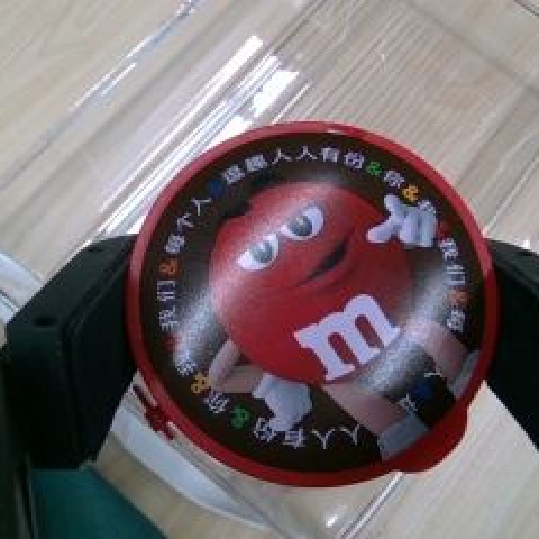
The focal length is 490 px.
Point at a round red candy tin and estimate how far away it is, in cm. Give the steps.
Position in the image: (313, 288)
Endpoints: (129, 303), (495, 303)
Apparent size = 495 - 129 = 366 px
Actual size ≈ 5.8 cm
Depth = focal length × actual size / apparent size = 490 × 5.8 / 366 = 7.8 cm
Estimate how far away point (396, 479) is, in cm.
21.7
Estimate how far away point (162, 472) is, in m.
0.206
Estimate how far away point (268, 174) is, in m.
0.076
